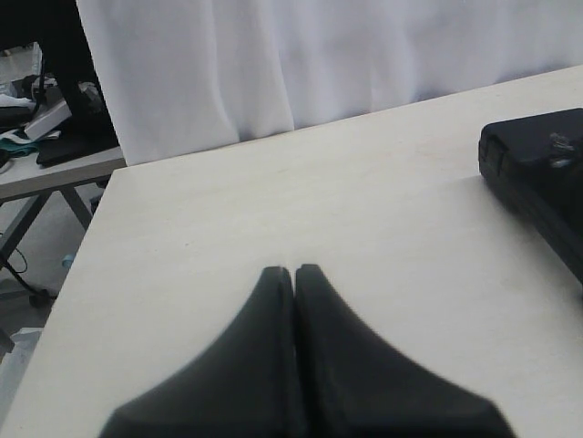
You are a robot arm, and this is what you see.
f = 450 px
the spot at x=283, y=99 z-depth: 64.5 cm
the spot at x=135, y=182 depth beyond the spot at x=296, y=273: 51.5 cm
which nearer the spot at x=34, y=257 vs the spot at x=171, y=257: The spot at x=171, y=257
